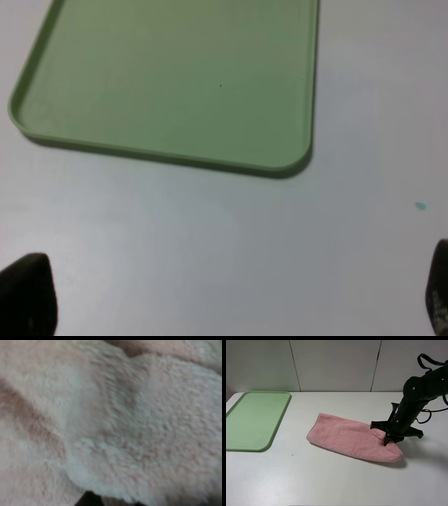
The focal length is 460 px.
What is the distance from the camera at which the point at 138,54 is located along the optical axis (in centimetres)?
45.3

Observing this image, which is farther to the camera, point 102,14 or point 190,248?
point 102,14

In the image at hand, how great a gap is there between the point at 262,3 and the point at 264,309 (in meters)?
0.32

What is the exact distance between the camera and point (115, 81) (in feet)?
1.43

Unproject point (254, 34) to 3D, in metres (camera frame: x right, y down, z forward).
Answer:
(0.031, -0.136, 0.470)

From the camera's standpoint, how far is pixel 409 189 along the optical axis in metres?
0.39

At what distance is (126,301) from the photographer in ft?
1.12

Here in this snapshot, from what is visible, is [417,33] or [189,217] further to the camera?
[417,33]

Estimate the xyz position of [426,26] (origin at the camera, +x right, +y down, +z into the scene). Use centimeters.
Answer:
(21.1, -14.8, 48.6)

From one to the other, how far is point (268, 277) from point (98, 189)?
15.7 centimetres

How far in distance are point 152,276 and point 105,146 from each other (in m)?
0.12

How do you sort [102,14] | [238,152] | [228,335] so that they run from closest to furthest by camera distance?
[228,335]
[238,152]
[102,14]

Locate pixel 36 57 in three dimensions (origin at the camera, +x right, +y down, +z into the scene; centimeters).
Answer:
(-17.9, -10.6, 44.1)

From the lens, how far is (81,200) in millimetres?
380

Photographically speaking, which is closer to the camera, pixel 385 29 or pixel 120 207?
pixel 120 207

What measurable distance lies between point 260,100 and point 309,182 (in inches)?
3.69

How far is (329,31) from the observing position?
0.48m

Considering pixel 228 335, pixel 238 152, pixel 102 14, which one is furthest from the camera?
pixel 102 14

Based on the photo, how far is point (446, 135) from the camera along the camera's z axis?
0.42 metres

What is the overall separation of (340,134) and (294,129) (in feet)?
0.14

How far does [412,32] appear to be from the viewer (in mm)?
480

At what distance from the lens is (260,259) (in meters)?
0.36

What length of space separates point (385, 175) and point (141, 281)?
22.2cm
